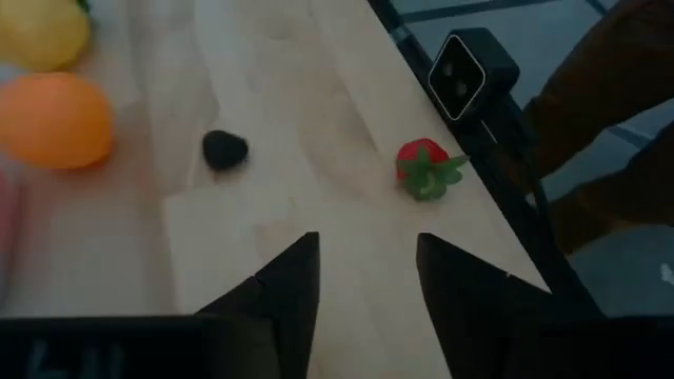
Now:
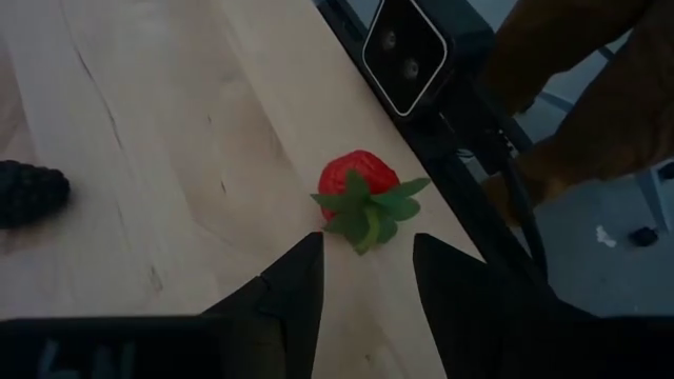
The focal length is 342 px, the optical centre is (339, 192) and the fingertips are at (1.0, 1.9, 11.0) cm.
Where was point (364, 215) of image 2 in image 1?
[426, 175]
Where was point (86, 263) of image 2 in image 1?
[257, 193]
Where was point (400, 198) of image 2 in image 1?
[449, 168]
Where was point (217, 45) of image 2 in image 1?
[327, 69]
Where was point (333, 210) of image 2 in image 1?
[406, 172]
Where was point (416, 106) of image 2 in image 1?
[463, 114]
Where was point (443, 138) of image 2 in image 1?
[482, 137]
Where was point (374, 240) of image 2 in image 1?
[431, 193]
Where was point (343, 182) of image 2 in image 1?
[413, 155]
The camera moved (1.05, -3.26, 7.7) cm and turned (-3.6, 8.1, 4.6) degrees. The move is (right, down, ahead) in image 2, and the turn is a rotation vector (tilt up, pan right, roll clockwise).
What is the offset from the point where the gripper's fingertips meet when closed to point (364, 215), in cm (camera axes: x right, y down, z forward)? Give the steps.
Match in image 1: (426, 175)
Lens distortion: small
Without the rotation = (426, 175) rotated by (3.6, -8.1, -4.6) degrees = (374, 149)
Disparity in y = 149 - 215 = -66 px
Pixels from centre = 149 - 192 = -43 px
Depth = (focal length * move down - pixels from centre * move ahead) / disparity = (342 * (-3.26) - (-43) * 7.7) / (-66) = (-1114.92 - (-331.1)) / (-66) = -783.82 / (-66) = 11.9 cm
Right of the camera = (x - centre x) * depth / focal length = (364 - 339) * 11.9 / 342 = 0.9 cm
Down from the camera = (y - centre y) * depth / focal length = (215 - 192) * 11.9 / 342 = 0.8 cm
Offset = (right, down, depth) - fingertips = (0.9, 0.8, 11.9) - (1.0, 1.9, 11.0) = (-0.1, -1.1, 0.9) cm
If I closed now, would that point be between the fingertips? maybe
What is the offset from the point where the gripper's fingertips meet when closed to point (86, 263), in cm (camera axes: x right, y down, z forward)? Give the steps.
Match in image 1: (257, 193)
Lens distortion: small
Without the rotation = (257, 193) rotated by (3.6, -8.1, -4.6) degrees = (203, 180)
Disparity in x = 203 - 86 = 117 px
Pixels from centre = 203 - 339 = -136 px
Depth = (focal length * move right - pixels from centre * move ahead) / disparity = (342 * 1.05 - (-136) * 7.7) / 117 = (359.1 - (-1047.2)) / 117 = 1406.3 / 117 = 12.0 cm
Right of the camera: about -9.0 cm
Down from the camera: about 2.6 cm
Offset = (right, down, depth) - fingertips = (-9.0, 2.6, 12.0) - (1.0, 1.9, 11.0) = (-10.0, 0.7, 1.0) cm
If I closed now, would that point be between the fingertips? no
